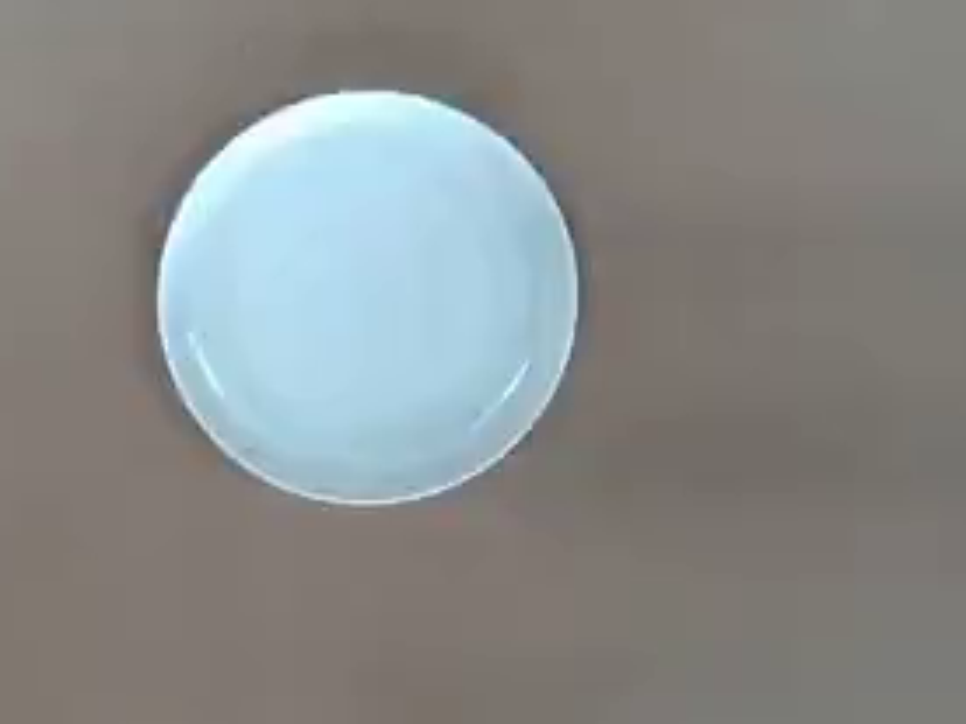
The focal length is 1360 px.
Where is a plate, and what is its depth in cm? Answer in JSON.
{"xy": [369, 292], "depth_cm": 60.6}
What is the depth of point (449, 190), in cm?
59.5
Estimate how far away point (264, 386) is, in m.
0.61
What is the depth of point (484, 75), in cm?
59.5
